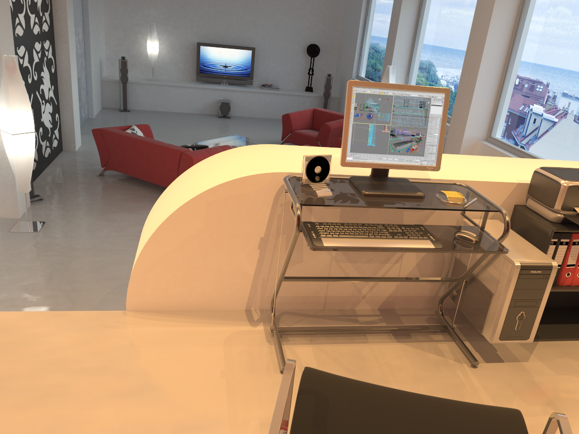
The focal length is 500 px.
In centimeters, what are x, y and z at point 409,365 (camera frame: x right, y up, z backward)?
(54, -67, -226)

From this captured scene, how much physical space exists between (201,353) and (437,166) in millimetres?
1326

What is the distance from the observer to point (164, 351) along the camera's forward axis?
7.17 feet

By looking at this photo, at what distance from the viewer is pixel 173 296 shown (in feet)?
8.04

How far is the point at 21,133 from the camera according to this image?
16.2ft

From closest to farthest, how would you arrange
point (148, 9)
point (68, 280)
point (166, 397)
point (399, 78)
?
point (166, 397) < point (68, 280) < point (399, 78) < point (148, 9)

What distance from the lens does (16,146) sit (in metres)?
4.95

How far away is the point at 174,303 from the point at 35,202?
4.43m

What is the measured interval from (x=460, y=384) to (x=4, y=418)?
5.87 feet

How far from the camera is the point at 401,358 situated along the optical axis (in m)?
2.30

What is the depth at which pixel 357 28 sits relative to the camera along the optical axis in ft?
35.9

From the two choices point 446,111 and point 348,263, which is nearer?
point 446,111

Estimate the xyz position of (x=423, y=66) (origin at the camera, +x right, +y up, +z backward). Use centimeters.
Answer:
(213, 239, -797)

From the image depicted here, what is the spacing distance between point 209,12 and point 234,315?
1062cm

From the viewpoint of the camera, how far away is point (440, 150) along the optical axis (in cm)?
220

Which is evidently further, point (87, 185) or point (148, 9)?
point (148, 9)

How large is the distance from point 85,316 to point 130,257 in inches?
108

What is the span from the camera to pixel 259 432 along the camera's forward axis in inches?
71.5

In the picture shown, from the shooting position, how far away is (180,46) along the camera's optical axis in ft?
38.7

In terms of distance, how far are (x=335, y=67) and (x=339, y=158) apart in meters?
10.6

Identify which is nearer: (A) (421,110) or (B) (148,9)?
(A) (421,110)

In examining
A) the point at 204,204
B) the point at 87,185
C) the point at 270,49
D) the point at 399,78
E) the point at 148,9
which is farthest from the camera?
the point at 270,49

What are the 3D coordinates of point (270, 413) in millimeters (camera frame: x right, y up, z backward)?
(-72, -748, -1908)
